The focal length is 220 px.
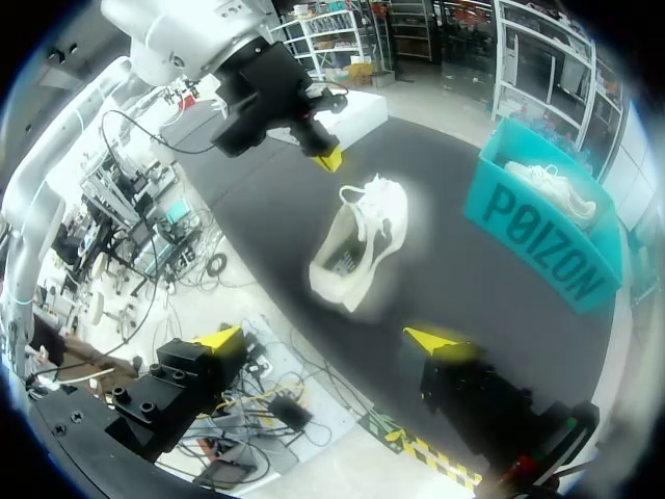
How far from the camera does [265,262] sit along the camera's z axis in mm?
472

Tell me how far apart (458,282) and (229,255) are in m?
1.551

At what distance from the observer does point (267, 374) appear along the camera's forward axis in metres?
0.927

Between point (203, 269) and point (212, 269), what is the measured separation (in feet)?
0.349

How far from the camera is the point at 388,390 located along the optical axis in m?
0.290

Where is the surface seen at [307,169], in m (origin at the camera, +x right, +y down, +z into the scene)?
(-0.053, -0.237, 0.603)

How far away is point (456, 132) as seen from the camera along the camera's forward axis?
1.711 m

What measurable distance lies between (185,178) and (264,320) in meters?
2.605

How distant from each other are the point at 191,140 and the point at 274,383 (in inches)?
61.65

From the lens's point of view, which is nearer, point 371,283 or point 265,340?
point 371,283

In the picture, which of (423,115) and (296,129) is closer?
(296,129)

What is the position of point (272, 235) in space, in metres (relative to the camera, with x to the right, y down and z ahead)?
(-0.124, -0.039, 0.506)

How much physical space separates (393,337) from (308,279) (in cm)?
19.5

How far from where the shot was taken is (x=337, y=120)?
541 mm

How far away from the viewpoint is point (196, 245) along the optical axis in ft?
5.588

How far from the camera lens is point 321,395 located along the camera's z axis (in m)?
0.849

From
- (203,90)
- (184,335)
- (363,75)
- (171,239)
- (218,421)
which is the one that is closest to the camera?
(218,421)

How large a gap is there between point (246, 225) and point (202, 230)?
5.101ft

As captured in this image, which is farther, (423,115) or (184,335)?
(423,115)

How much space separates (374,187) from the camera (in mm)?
375

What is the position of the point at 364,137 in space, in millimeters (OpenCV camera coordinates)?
(124, -366, 627)

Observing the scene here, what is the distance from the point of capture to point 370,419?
0.814 m

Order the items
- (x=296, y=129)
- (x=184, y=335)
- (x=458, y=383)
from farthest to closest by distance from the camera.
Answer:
1. (x=184, y=335)
2. (x=296, y=129)
3. (x=458, y=383)
